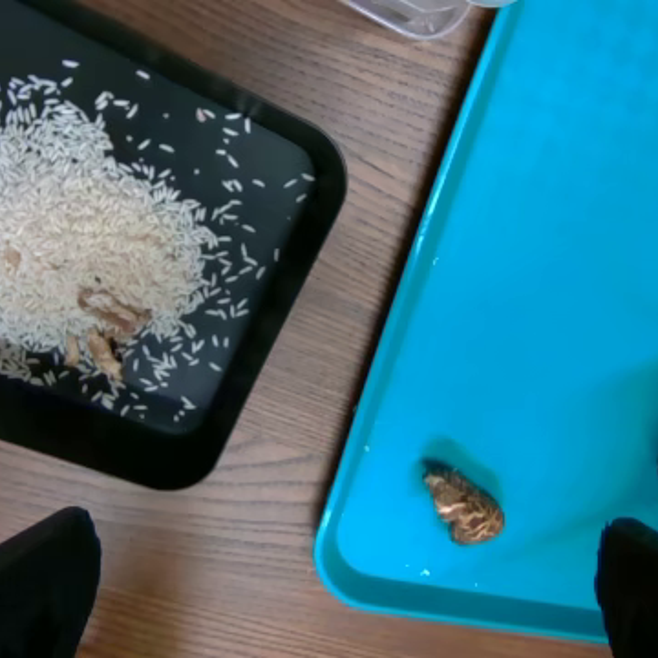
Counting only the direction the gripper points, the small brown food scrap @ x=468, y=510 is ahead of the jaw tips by 18.2 cm.
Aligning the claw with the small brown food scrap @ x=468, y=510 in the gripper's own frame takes 6.6 cm right and 16.4 cm down.
